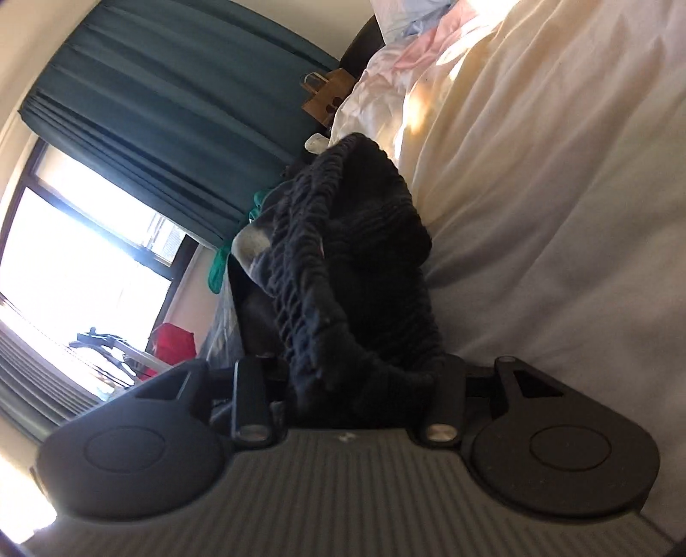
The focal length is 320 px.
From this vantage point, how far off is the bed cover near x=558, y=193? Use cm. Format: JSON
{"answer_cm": 12.4}
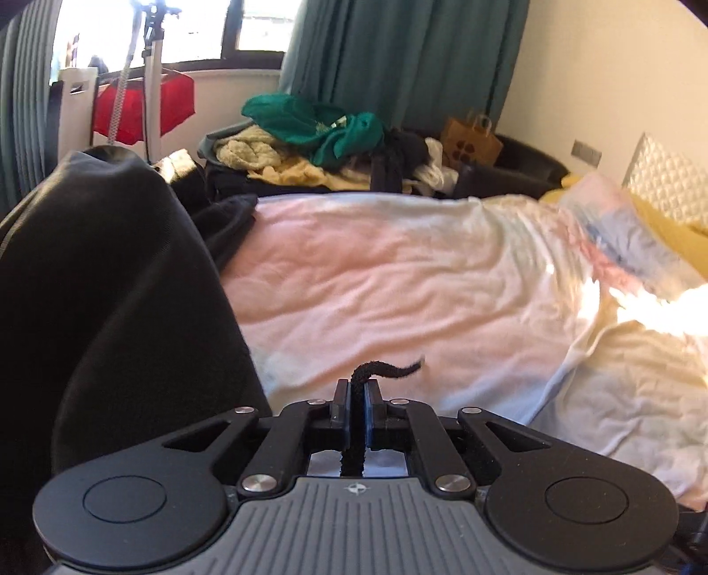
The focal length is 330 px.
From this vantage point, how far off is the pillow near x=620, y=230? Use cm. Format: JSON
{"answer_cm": 73.8}
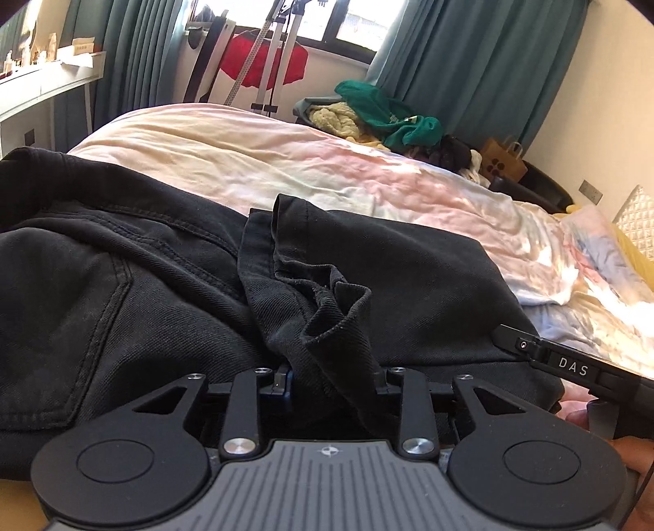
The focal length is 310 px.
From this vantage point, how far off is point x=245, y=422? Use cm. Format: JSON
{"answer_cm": 7.0}
